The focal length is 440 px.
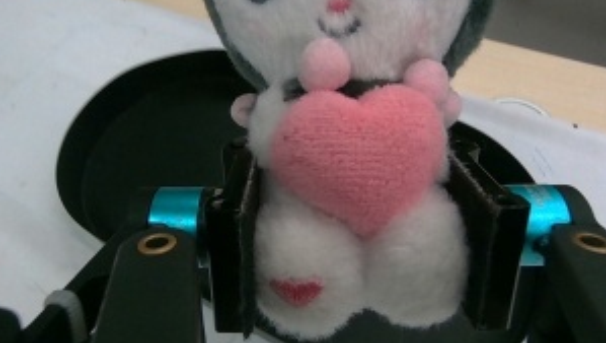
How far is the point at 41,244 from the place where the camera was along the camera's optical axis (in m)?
0.276

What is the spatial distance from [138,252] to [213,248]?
13 mm

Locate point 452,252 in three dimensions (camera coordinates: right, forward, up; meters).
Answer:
(0.027, 0.079, -0.014)

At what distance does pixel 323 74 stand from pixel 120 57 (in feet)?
1.105

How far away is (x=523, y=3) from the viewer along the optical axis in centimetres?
130.3

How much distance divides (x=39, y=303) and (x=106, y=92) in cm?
14.2

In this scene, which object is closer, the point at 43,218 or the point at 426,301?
the point at 426,301

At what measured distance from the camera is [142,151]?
307 mm

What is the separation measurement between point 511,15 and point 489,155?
1232mm

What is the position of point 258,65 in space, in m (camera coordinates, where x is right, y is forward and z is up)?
(-0.009, 0.090, 0.022)

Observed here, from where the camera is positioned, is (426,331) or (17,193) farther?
(17,193)

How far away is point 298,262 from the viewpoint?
78 millimetres

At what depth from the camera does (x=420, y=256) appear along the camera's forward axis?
77 millimetres

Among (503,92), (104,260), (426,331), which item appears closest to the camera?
(104,260)

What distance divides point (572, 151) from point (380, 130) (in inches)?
9.93

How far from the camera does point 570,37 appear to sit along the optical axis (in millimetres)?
1212

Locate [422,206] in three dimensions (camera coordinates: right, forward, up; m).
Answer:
(0.021, 0.080, -0.006)

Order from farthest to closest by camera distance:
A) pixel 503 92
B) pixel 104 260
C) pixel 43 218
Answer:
1. pixel 503 92
2. pixel 43 218
3. pixel 104 260

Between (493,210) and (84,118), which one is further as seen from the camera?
(84,118)

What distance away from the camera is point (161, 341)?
51mm

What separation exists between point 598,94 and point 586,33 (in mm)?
1115

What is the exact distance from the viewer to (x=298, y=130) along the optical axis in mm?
75

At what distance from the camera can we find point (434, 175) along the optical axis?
8.3cm
